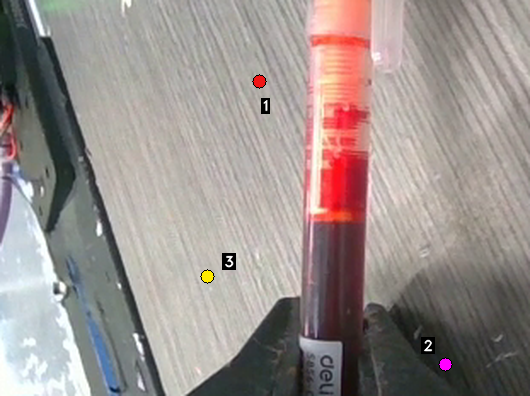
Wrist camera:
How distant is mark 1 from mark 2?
8.2 cm
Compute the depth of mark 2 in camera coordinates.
13.0 cm
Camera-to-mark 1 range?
17.7 cm
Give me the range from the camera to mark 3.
23.0 cm
